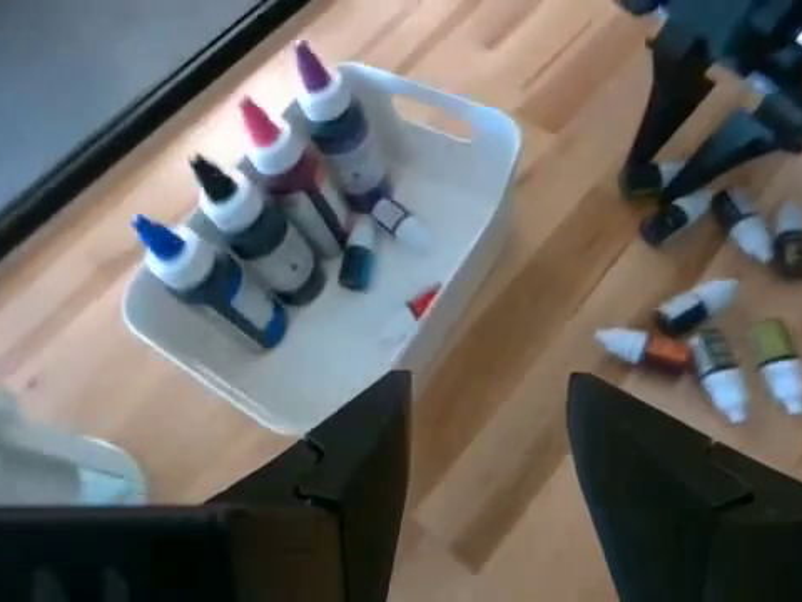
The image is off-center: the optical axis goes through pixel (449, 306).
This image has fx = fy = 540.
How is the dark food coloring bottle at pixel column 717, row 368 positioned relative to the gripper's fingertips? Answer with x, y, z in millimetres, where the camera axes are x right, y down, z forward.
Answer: (131, 14, 173)
